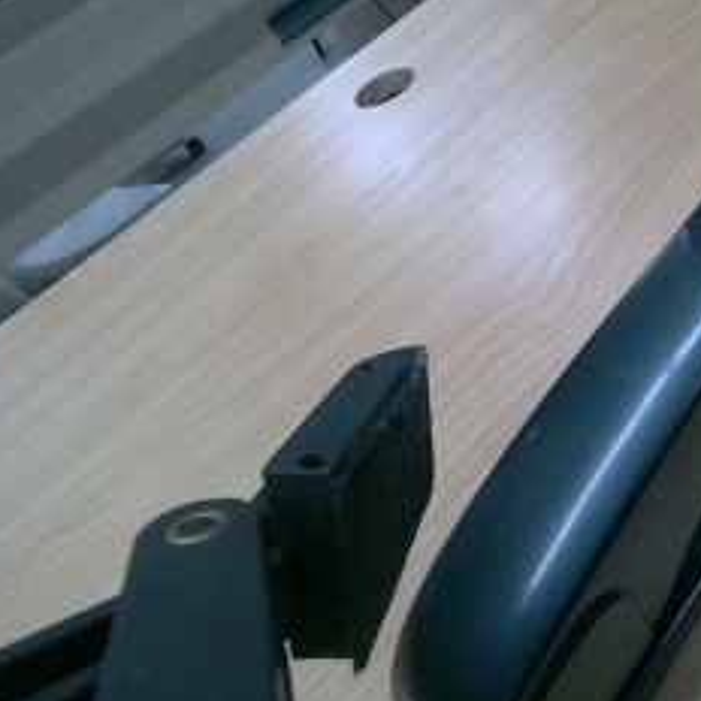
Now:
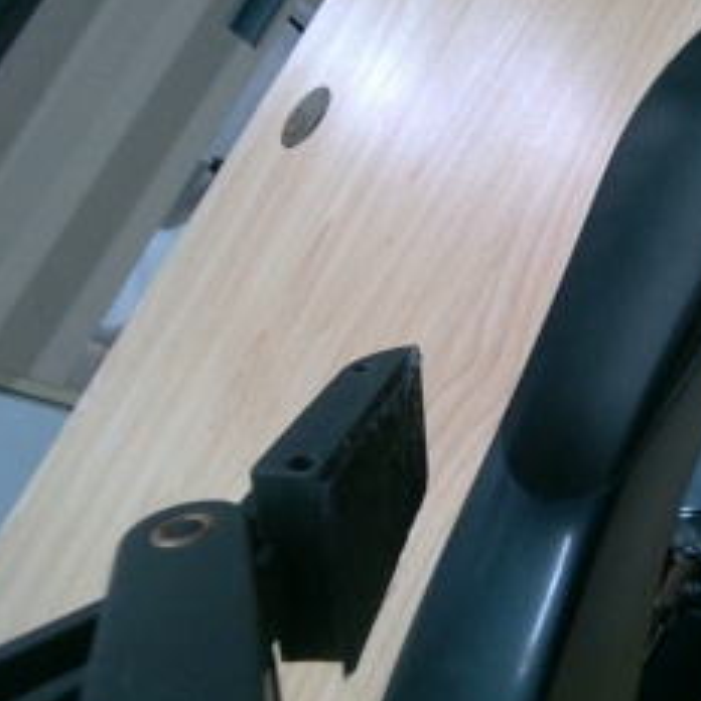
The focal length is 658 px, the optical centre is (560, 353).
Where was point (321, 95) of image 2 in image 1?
[404, 74]
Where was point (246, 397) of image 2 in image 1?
[281, 291]
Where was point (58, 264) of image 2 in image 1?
[9, 177]
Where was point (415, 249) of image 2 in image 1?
[486, 201]
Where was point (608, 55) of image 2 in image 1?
[690, 97]
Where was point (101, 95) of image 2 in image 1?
[119, 36]
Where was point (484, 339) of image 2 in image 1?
[547, 275]
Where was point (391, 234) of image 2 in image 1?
[463, 187]
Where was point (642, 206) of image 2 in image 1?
out of view
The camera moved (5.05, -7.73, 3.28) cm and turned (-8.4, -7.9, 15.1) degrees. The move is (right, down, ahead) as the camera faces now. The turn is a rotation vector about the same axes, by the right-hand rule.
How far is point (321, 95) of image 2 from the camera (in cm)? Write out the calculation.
In image 1: (404, 74)
Lens distortion: small
Without the rotation = (404, 74) rotated by (8.4, 7.9, -15.1) degrees = (407, 6)
Parallax in y = 6 - 95 = -89 px
Pixels from centre = 6 - 353 = -347 px
Depth = (focal length × move down - pixels from centre × move ahead) / parallax = (658 × (-7.73) - (-347) × 3.28) / (-89) = (-5086.34 - (-1138.16)) / (-89) = -3948.18 / (-89) = 44.4 cm
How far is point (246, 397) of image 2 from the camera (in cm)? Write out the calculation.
In image 1: (281, 291)
Lens distortion: small
Without the rotation = (281, 291) rotated by (8.4, 7.9, -15.1) degrees = (360, 260)
Parallax in y = 260 - 397 = -137 px
Pixels from centre = 260 - 353 = -93 px
Depth = (focal length × move down - pixels from centre × move ahead) / parallax = (658 × (-7.73) - (-93) × 3.28) / (-137) = (-5086.34 - (-305.04)) / (-137) = -4781.3 / (-137) = 34.9 cm
